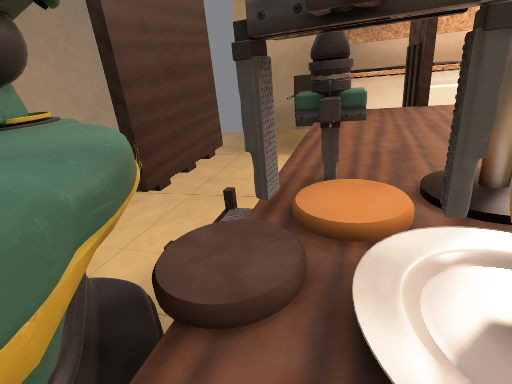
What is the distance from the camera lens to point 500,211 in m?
0.357

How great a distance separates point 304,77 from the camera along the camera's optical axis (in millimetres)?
3206

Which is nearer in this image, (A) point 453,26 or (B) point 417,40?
(B) point 417,40

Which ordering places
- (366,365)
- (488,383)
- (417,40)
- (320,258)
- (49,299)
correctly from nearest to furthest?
(49,299)
(488,383)
(366,365)
(320,258)
(417,40)

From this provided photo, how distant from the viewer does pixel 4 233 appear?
10.8 centimetres

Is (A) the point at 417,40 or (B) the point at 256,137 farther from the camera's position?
(A) the point at 417,40

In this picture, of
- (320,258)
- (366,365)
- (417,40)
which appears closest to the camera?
(366,365)

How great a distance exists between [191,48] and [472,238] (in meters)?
0.812

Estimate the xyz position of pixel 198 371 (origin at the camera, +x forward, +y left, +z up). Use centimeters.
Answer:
(21.4, 4.1, -12.9)

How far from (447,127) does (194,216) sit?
178.7cm

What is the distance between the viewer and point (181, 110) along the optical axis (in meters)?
0.802

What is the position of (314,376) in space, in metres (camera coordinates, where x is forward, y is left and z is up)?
(0.202, -0.040, -0.125)

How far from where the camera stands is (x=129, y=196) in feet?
0.750

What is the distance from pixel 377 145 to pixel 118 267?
1578mm

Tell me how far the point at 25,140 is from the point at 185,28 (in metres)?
0.664

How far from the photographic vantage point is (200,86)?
0.896 m

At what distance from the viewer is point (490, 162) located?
0.401 metres

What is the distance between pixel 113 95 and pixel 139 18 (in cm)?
18.2

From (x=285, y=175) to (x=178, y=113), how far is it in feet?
1.223

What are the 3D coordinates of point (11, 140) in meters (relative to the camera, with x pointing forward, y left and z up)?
(0.285, 0.234, 0.049)

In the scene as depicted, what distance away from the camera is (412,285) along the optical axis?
0.245 metres

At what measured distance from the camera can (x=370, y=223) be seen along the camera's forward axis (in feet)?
1.128

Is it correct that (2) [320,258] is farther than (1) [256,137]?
Yes
